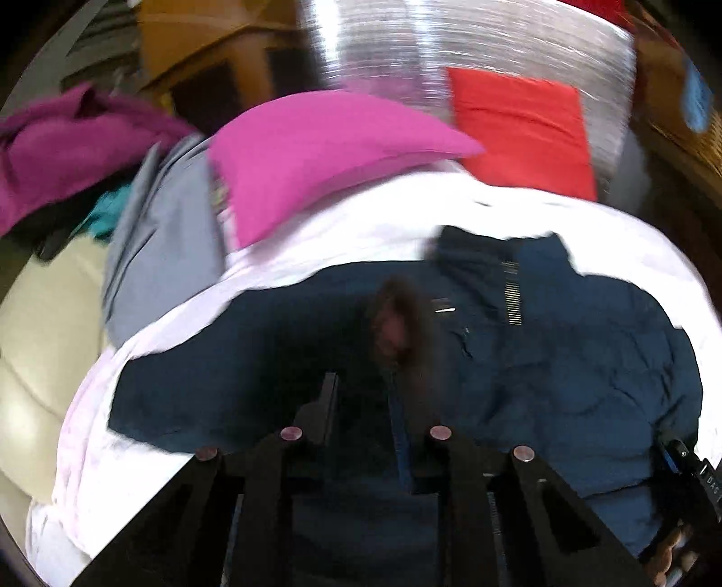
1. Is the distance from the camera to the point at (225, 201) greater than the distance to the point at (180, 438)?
Yep
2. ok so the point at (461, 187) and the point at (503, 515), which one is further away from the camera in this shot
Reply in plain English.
In terms of distance to the camera, between the point at (461, 187) and the point at (503, 515) the larger belongs to the point at (461, 187).
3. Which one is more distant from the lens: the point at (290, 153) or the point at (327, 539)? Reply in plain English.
Depth comparison of the point at (290, 153) and the point at (327, 539): the farther is the point at (290, 153).
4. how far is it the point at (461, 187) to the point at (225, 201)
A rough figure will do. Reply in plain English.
The segment joining the point at (461, 187) and the point at (225, 201) has a length of 427 millimeters.
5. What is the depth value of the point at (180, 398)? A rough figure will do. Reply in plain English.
In this image, the depth of the point at (180, 398) is roughly 219 millimeters.
